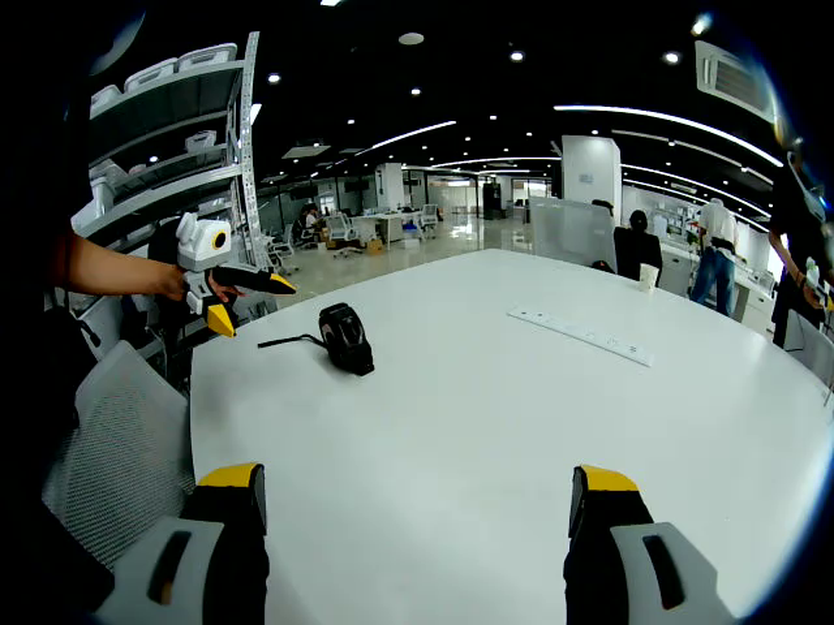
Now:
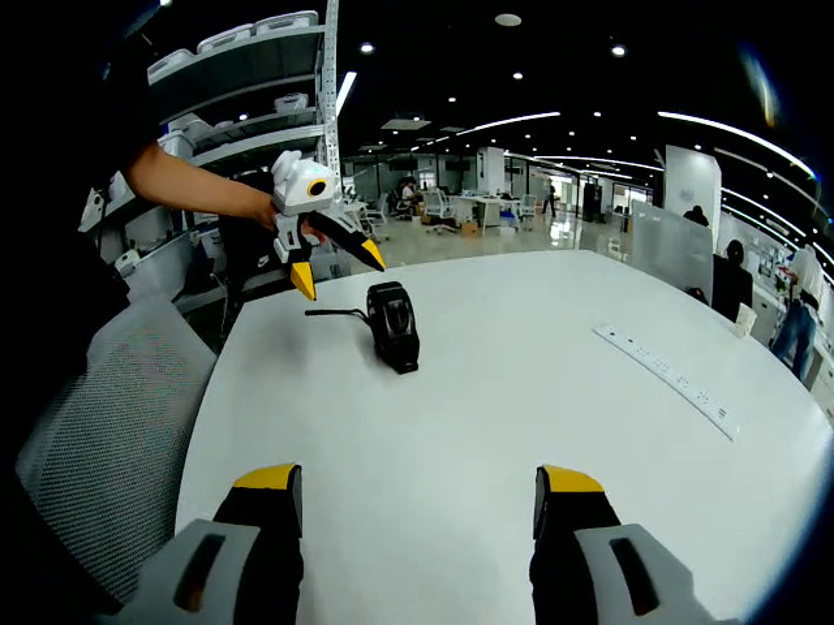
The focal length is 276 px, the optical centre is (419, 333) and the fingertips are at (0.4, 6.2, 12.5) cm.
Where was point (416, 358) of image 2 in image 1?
[372, 361]
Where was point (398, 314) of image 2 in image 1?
[351, 328]
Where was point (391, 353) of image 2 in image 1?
[350, 360]
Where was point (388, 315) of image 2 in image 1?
[344, 330]
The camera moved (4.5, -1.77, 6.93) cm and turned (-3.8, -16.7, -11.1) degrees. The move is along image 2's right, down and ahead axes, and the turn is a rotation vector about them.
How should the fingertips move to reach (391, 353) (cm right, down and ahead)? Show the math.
Match in image 1: (350, 360)
Lens distortion: small
With the camera's turn undone = (350, 360) rotated by (3.8, 16.7, 11.1) degrees = (429, 335)
Disparity in x = 429 - 391 = 38 px
Pixels from centre = 429 - 419 = 10 px
Depth = (focal length * move right - pixels from centre * move ahead) / disparity = (276 * 4.5 - 10 * 6.93) / 38 = (1242 - 69.3) / 38 = 1172.7 / 38 = 30.9 cm
Right of the camera = (x - centre x) * depth / focal length = (391 - 419) * 30.9 / 276 = -3.1 cm
Down from the camera = (y - centre y) * depth / focal length = (353 - 333) * 30.9 / 276 = 2.2 cm
From the fingertips = (right, down, depth) - fingertips = (-3.1, 2.2, 30.9) - (0.4, 6.2, 12.5) = (-3.5, -4.0, 18.4) cm
Between the fingers? no
